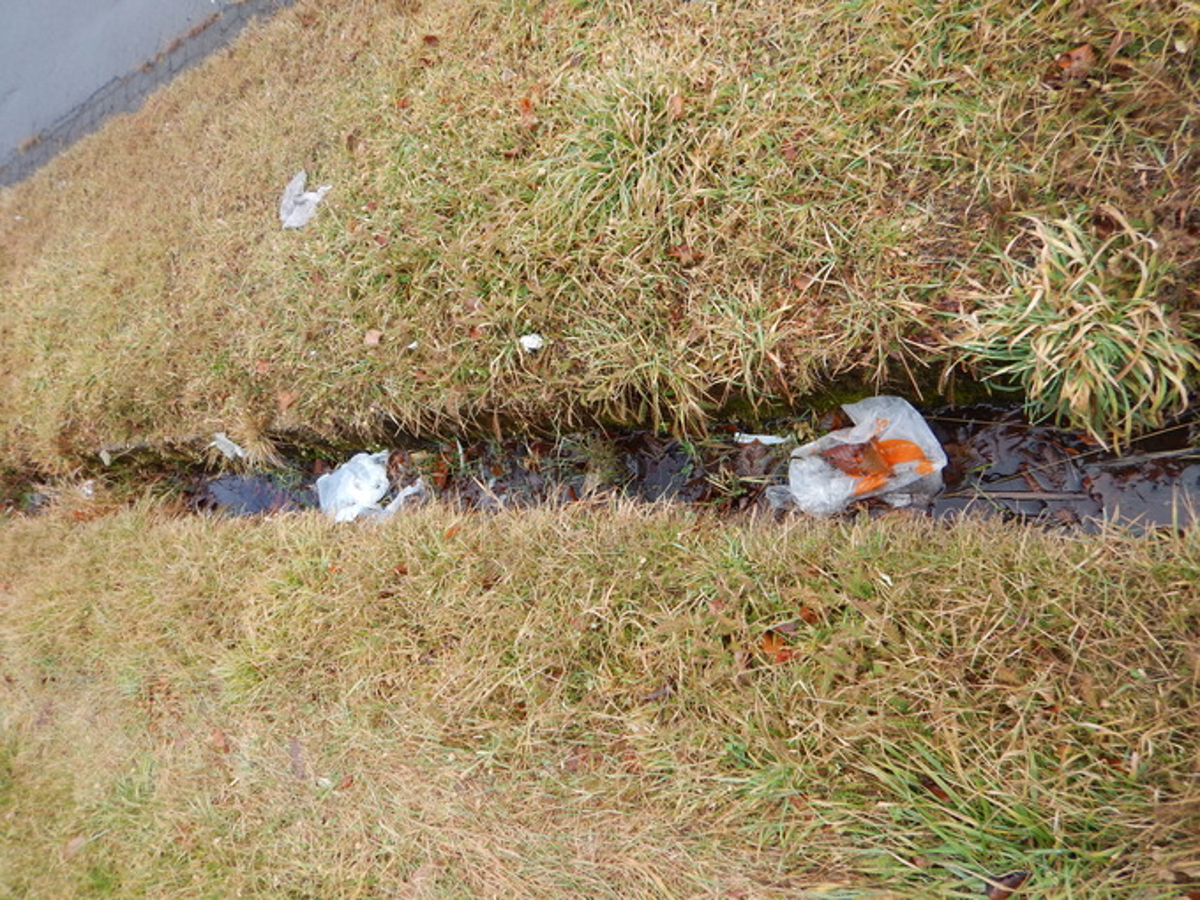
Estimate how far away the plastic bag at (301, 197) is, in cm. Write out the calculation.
Edge pixels: (307, 176), (279, 222)
Actual span ~ 16.9 cm
Apparent span = sqrt((307 - 279)**2 + (222 - 176)**2) = 54 px
Focal length ~ 830 px
Distance from the camera = focal length * actual span / apparent span = 830 * 16.9 / 54 = 259.8 cm
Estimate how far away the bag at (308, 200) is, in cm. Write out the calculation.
Edge pixels: (307, 176), (279, 222)
Actual span ~ 16.9 cm
Apparent span = sqrt((307 - 279)**2 + (222 - 176)**2) = 54 px
Distance from the camera = focal length * actual span / apparent span = 830 * 16.9 / 54 = 259.8 cm
